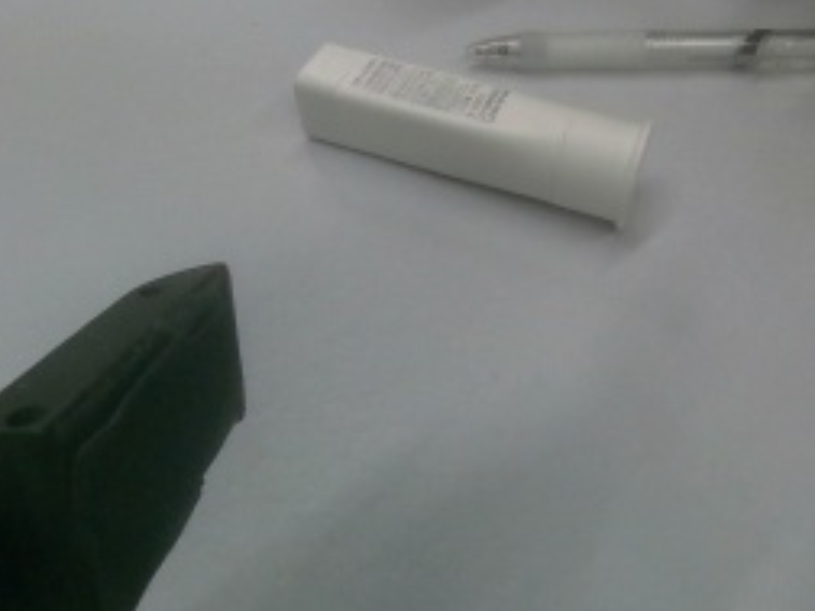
the white tube at [409, 111] how wide
Tell me briefly. About 23 millimetres.
At what distance from the camera does the white tube at [409, 111] appear? Tell me briefly. 171 millimetres from the camera.
Whats the length of the white tube at [409, 111]
Tell me briefly. I'd say 88 millimetres.
